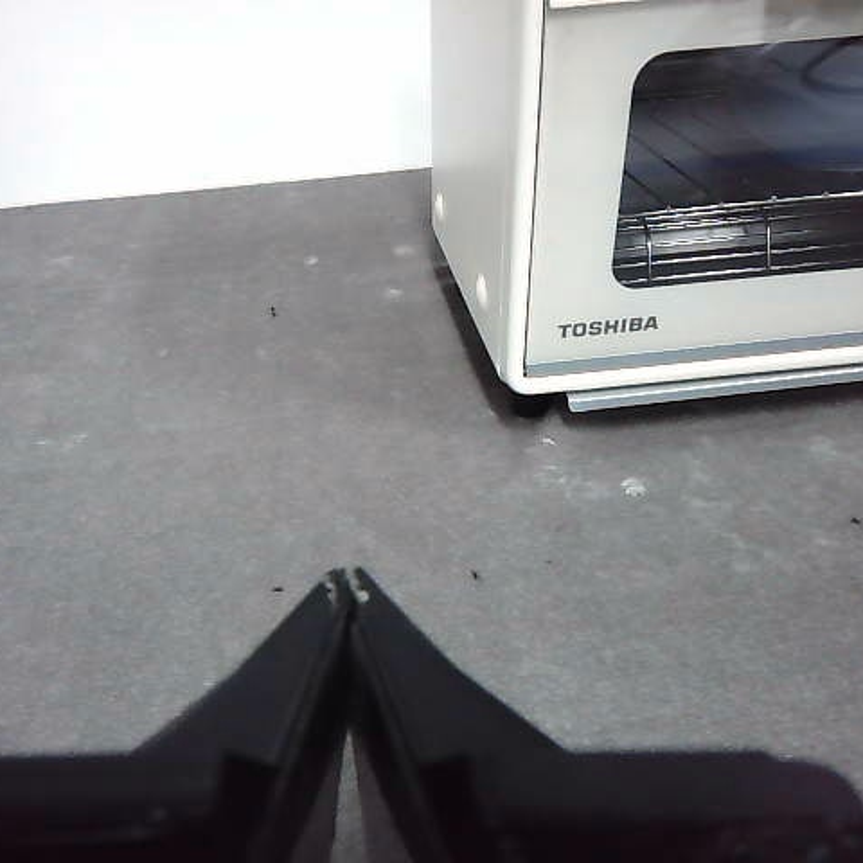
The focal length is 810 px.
fingertip distance (the oven) - 26.7 cm
